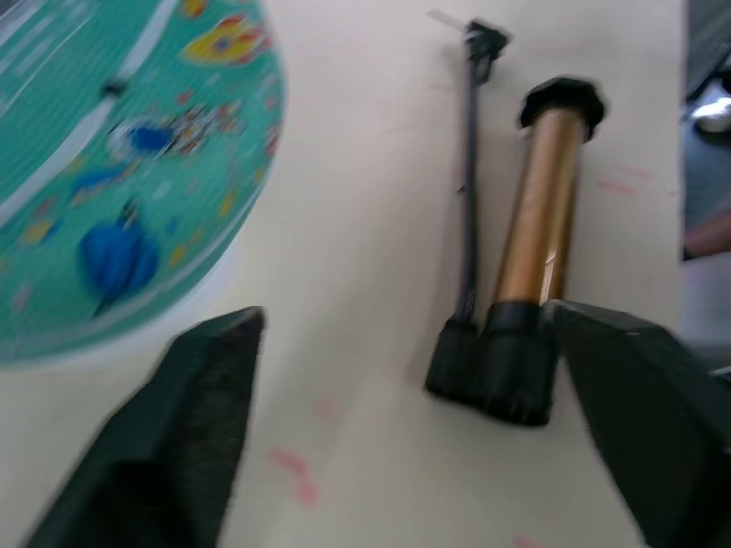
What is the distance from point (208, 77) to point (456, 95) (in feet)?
0.596

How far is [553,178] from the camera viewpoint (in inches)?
8.54

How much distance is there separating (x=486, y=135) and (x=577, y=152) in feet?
0.189

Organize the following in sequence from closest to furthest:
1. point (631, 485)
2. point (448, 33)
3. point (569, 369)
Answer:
point (631, 485) < point (569, 369) < point (448, 33)

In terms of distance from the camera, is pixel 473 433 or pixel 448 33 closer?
pixel 473 433

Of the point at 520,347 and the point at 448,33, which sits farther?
the point at 448,33

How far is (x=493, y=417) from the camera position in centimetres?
17.6

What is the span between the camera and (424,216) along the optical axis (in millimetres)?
230

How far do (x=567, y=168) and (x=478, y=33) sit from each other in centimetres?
13.4

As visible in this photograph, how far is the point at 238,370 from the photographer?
0.082 meters

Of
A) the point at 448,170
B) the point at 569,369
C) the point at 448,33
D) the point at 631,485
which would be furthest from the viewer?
the point at 448,33

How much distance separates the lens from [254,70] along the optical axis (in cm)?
16.2

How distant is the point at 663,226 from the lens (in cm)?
24.9

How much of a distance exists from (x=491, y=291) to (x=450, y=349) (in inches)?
1.57

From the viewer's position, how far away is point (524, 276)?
0.192 m

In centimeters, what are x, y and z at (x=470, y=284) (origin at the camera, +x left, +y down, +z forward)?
(-4.8, 0.4, 20.6)

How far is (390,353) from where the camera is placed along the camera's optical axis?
18.9cm

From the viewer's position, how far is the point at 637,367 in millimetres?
70

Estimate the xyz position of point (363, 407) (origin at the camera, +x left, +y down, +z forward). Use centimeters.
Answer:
(0.0, 5.2, 17.6)

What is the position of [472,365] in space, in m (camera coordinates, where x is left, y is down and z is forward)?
(-0.044, 0.037, 0.182)

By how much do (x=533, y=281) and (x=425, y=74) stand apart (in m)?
0.179

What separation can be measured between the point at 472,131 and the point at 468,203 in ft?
0.195

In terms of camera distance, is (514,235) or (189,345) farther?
(514,235)
